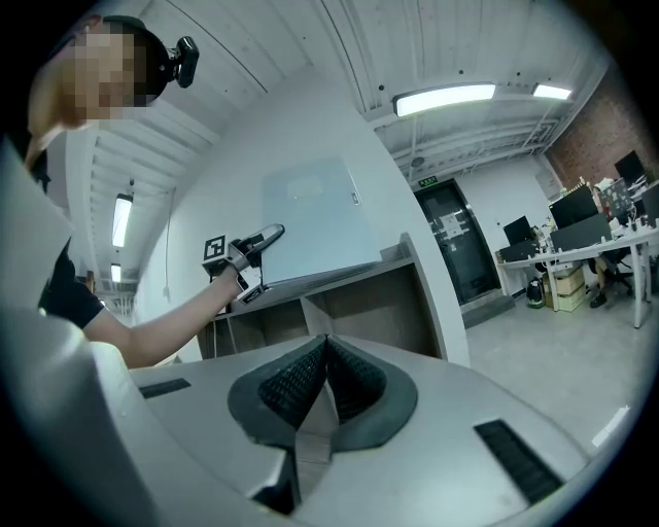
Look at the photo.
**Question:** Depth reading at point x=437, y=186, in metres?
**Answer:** 2.413 m

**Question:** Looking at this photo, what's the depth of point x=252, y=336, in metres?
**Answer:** 0.497 m

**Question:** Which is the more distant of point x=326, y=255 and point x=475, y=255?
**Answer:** Point x=475, y=255

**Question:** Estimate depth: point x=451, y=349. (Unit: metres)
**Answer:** 0.315 m

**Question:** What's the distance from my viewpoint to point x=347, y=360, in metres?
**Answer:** 0.084 m

